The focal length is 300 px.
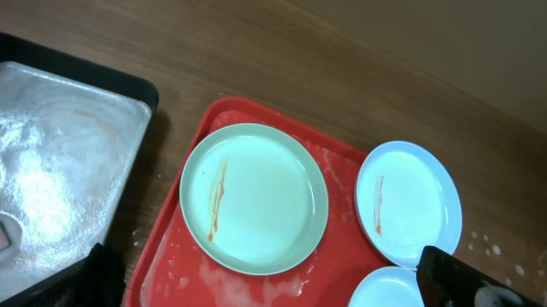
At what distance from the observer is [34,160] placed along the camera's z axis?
0.295 meters

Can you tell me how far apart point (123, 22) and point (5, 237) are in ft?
0.967

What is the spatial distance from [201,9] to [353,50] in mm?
281

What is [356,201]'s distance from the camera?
394 millimetres

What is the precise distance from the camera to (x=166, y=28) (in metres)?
0.426

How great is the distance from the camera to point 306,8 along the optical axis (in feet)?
1.825

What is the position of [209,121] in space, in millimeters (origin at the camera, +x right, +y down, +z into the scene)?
(-82, -40, 379)

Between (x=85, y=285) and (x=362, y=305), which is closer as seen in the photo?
(x=85, y=285)

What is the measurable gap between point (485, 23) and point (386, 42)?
160mm

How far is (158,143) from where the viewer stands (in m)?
0.353

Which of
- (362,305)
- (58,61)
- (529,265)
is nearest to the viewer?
(58,61)

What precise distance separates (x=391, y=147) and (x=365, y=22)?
0.261 m

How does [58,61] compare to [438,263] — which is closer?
[438,263]

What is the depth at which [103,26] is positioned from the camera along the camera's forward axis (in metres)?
0.390

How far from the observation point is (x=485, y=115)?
0.637 m

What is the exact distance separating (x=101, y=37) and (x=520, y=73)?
2.405 feet

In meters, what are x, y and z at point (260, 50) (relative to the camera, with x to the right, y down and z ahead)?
(-0.021, -0.163, 0.474)

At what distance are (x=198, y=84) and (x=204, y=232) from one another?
201 mm

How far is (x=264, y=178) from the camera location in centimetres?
38.0

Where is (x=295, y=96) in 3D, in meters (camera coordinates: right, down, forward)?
(0.035, -0.088, 0.463)

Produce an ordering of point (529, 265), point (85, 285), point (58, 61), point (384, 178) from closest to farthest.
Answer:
point (85, 285) → point (58, 61) → point (384, 178) → point (529, 265)

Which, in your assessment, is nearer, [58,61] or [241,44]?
[58,61]

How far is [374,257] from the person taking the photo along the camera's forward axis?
1.301ft
